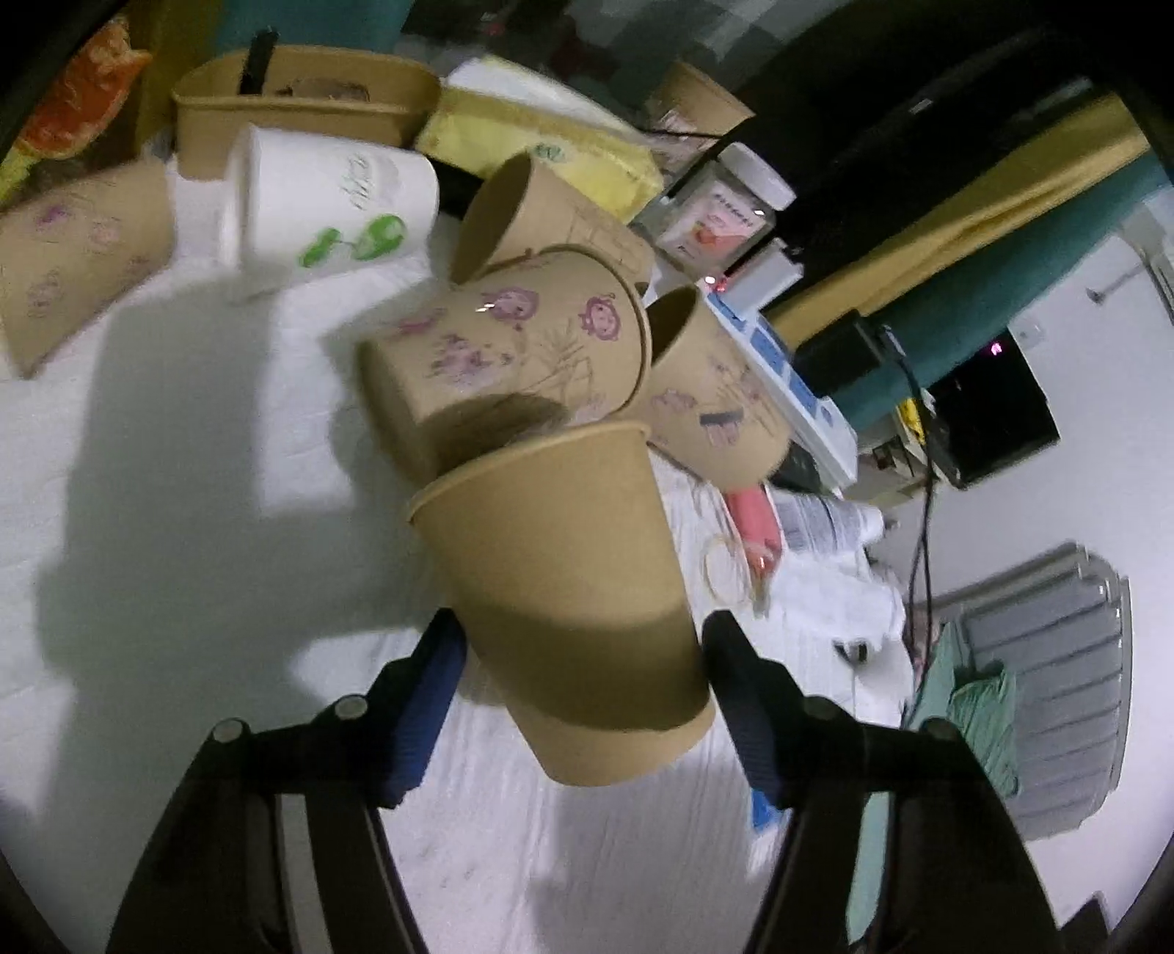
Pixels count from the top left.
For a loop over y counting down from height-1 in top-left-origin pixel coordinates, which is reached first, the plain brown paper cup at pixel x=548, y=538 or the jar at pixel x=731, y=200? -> the plain brown paper cup
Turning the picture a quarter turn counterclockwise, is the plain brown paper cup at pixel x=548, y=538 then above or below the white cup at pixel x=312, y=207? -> above
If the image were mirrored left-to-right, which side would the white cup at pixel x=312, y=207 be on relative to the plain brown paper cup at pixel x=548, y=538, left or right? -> right
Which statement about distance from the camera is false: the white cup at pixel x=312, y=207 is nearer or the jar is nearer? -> the jar is nearer
